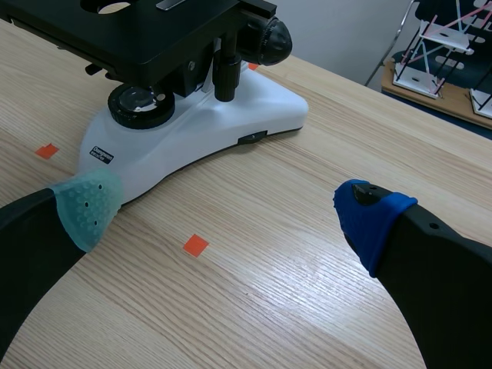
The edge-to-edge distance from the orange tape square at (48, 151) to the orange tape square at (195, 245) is 19.7 centimetres.
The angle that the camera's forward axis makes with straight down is 35°.
